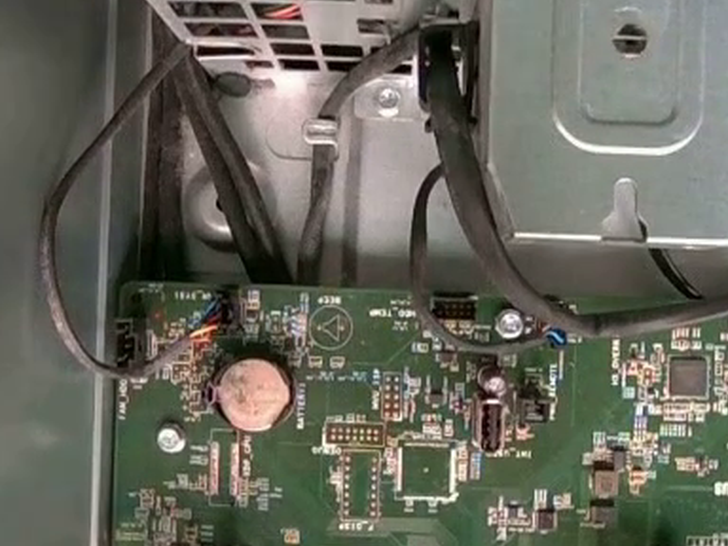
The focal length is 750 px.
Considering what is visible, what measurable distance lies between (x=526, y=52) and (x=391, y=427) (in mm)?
118

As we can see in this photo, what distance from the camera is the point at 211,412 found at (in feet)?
0.704

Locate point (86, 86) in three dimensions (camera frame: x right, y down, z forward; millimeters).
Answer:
(-71, -48, 198)

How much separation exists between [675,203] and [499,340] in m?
0.090

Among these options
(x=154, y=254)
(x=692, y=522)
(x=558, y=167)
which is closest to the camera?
(x=558, y=167)

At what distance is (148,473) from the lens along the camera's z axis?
0.705 ft

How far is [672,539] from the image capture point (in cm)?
20.6

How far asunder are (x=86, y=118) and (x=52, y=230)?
0.037 meters

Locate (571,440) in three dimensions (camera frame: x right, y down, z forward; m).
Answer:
(0.059, 0.048, 0.209)

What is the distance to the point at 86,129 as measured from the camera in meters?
0.198

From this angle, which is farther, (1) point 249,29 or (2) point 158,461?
(2) point 158,461

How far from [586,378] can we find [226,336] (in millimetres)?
103

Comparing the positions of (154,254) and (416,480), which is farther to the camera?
(154,254)

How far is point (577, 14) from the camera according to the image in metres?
0.130

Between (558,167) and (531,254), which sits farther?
(531,254)

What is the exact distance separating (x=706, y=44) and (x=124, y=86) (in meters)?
0.155

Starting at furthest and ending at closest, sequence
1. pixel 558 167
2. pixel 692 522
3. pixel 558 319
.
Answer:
pixel 692 522 > pixel 558 319 > pixel 558 167

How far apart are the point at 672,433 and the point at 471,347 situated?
0.064 m

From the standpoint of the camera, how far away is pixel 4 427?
0.539 feet

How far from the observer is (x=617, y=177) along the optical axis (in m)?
0.129

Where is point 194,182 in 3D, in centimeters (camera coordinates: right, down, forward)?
(-5.1, -2.7, 23.3)

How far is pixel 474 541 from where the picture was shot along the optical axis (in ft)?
0.687

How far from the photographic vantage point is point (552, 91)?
13.0cm
